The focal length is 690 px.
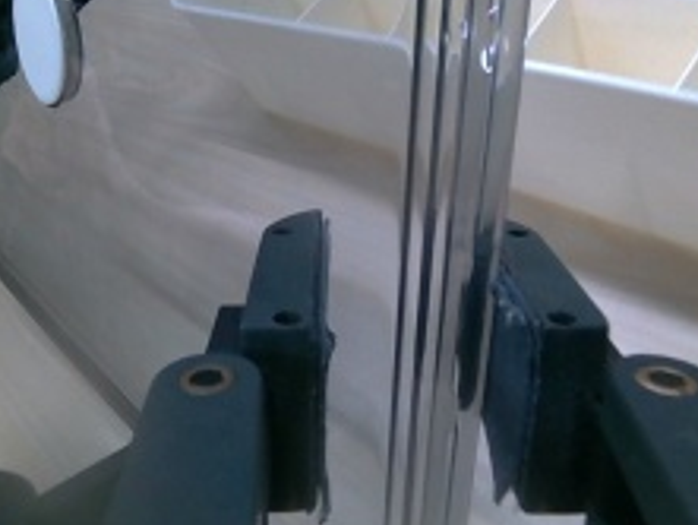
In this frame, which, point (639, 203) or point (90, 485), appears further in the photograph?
point (639, 203)

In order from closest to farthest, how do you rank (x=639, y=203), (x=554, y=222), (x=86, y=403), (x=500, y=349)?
(x=500, y=349), (x=639, y=203), (x=554, y=222), (x=86, y=403)

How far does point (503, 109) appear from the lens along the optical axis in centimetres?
7.9

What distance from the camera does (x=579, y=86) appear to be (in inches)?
6.92

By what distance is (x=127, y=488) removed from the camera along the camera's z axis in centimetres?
5.6

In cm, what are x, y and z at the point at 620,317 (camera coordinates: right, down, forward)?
(8.5, 1.7, 21.8)

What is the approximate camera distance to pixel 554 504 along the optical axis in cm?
8.1

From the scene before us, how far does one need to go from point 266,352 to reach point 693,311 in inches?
6.87

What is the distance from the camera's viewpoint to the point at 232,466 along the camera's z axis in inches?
2.31

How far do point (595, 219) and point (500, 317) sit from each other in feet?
0.559

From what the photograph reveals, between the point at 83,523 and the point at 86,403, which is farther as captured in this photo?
the point at 86,403

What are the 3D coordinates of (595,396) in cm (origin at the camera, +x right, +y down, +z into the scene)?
(2.7, 1.5, 7.7)

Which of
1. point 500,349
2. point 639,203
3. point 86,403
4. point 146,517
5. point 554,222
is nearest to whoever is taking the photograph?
point 146,517

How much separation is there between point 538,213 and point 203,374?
0.659ft

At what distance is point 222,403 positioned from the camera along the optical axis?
6.7 cm

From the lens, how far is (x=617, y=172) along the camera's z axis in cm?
20.1

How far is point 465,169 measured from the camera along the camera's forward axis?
7.9 centimetres

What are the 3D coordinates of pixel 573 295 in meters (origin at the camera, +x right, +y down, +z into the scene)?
(0.027, 0.004, 0.082)

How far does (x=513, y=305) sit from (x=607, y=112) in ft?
0.379

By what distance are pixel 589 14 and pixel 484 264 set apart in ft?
0.642

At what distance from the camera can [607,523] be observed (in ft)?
0.242
